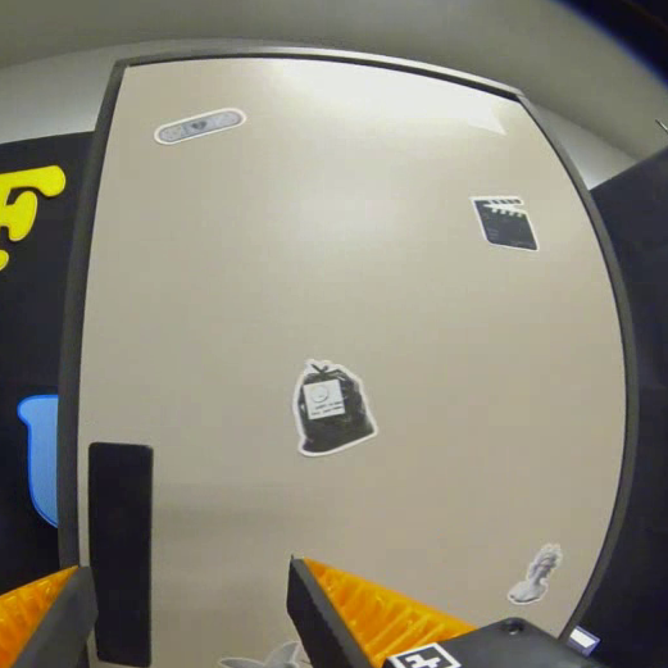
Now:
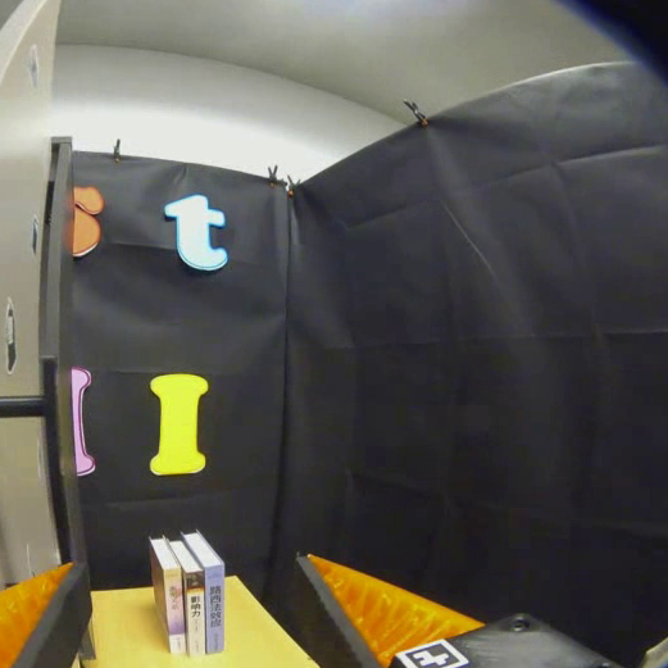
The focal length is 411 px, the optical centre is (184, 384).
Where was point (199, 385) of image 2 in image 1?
hidden
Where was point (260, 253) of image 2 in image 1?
hidden
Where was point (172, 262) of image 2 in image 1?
hidden
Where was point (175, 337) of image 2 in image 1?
hidden
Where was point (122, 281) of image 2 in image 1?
hidden
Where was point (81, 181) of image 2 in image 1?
hidden
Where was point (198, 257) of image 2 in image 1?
hidden
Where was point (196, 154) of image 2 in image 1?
hidden
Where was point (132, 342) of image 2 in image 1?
hidden
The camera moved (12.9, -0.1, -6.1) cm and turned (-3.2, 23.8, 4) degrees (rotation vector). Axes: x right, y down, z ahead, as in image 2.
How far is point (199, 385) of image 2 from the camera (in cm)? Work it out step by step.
In image 1: hidden, so can't triangulate
Depth ~ 116.2 cm
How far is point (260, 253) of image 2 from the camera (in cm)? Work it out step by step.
In image 1: hidden, so can't triangulate
Depth ~ 126.2 cm
